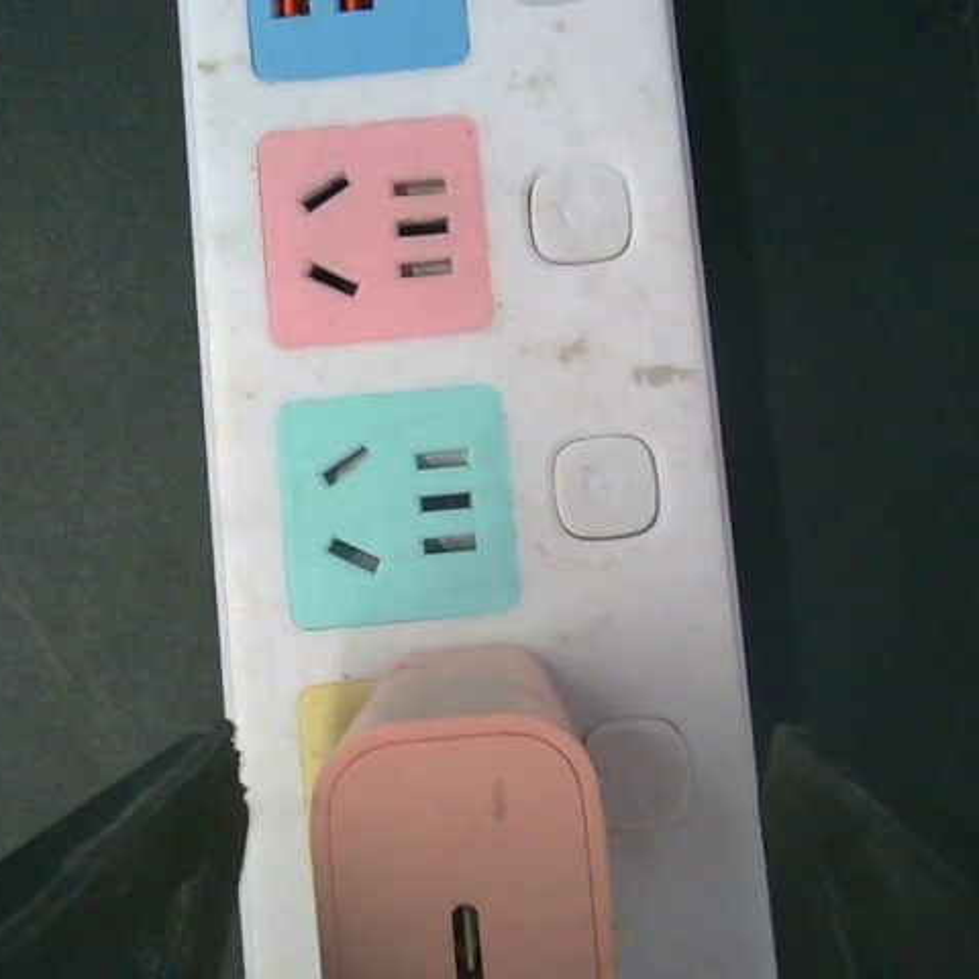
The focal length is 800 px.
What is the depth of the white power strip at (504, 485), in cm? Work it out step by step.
Physical size ~ 7.6 cm
Endpoints: (213, 508), (721, 469)
Size in the image = sqrt((721 - 213)**2 + (508 - 469)**2) = 509 px
Depth = focal length * physical size / size in the image = 800 * 7.6 / 509 = 11.9 cm
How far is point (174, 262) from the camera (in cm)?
15.0
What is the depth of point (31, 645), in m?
0.15
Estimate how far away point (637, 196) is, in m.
0.12
